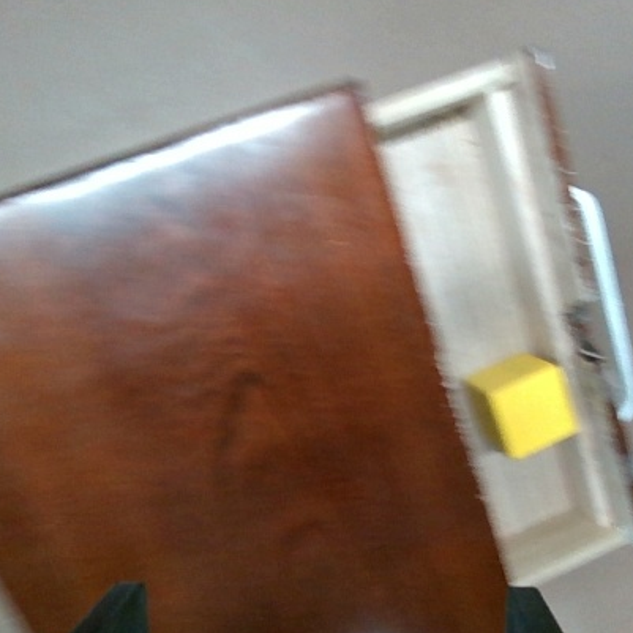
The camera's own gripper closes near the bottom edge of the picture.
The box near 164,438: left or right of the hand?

left

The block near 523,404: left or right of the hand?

right

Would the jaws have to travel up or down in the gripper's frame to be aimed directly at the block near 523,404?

up

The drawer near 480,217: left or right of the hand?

right

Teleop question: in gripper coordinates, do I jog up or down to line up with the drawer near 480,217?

up

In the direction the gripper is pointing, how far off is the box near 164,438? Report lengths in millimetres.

145 millimetres

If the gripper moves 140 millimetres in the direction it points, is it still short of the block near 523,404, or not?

yes

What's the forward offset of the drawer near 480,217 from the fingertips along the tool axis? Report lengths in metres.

0.259 metres

